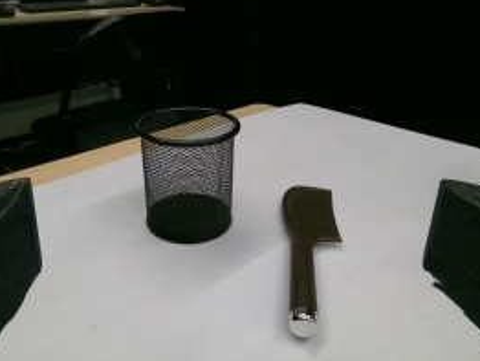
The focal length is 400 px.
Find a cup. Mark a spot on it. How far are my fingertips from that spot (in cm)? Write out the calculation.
Where the fingertips would meet: at (242, 199), depth ≈ 11.2 cm
Cup: at (191, 207), depth ≈ 34.0 cm
Forward = object depth − fingertip depth = 34.0 − 11.2 = 22.8 cm
Right of the fingertips ≈ -2.3 cm
Down from the fingertips ≈ 1.1 cm
Total distance = √(forward² + right² + down²) = √(22.8² + (-2.3)² + 1.1²) = 22.9 cm
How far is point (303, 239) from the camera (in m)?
0.333
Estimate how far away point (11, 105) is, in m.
1.567
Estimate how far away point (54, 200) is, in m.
0.424
